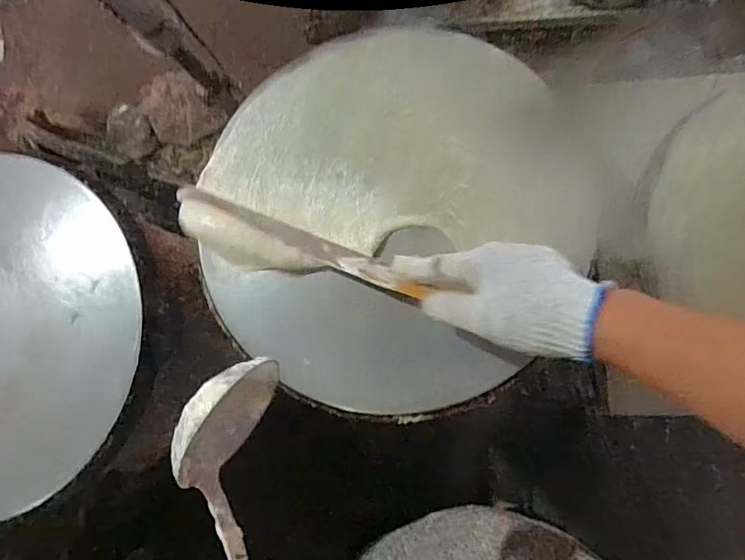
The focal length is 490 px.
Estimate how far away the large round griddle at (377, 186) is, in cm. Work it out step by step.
Endpoints: (198, 249), (596, 249)
Physical span ≈ 38.5 cm
Span in pixels = 596 - 198 = 398 px
Depth = focal length * physical span / span in pixels = 490 * 38.5 / 398 = 47.4 cm
